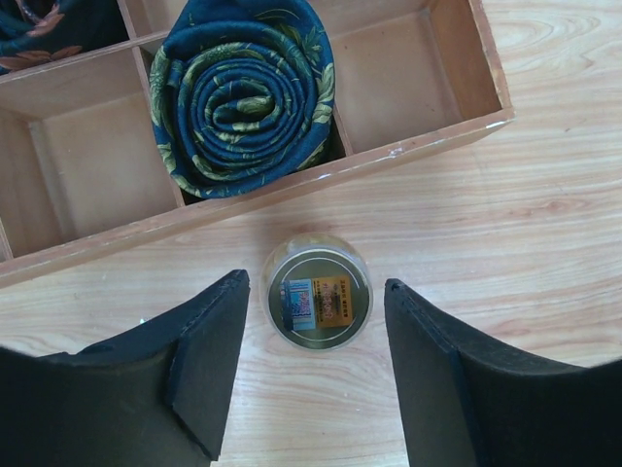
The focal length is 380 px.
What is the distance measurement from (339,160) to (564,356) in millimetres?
193

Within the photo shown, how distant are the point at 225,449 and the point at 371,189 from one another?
18.1 cm

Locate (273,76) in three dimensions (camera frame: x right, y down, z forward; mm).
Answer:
(-22, -80, 189)

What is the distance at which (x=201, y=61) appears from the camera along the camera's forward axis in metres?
0.182

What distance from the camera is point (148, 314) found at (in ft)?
0.742

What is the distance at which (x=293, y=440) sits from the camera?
23.0 cm

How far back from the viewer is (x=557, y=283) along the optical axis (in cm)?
24.0

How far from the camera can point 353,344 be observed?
23.2 cm

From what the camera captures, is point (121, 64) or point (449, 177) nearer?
point (121, 64)

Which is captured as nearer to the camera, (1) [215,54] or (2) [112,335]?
(1) [215,54]

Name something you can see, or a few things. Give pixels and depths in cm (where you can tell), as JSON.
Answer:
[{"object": "vial", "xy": [317, 297], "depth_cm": 13.6}, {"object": "rolled dark-blue tie", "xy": [243, 92]}, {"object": "wooden grid tray", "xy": [408, 147], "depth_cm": 18.7}]

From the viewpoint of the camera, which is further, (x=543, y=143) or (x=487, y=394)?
(x=543, y=143)

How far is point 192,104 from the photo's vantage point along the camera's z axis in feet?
0.611

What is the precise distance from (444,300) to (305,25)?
6.77 inches

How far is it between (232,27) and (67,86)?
0.308 ft

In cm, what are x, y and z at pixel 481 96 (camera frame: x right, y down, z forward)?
(8.9, -7.6, 20.3)

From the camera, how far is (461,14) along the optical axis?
0.199 meters

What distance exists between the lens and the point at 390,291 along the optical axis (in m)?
0.138
